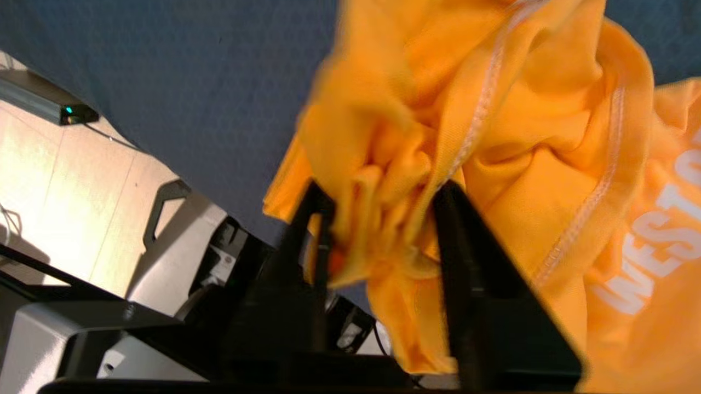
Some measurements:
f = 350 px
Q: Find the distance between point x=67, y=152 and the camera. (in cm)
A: About 104.6cm.
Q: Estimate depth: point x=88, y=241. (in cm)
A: About 115.9cm.
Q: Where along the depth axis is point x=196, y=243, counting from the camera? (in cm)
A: About 67.0cm.
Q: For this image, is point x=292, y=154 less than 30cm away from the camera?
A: Yes.
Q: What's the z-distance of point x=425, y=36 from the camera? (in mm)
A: About 127mm.
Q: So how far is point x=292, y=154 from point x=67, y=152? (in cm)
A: About 121.1cm.
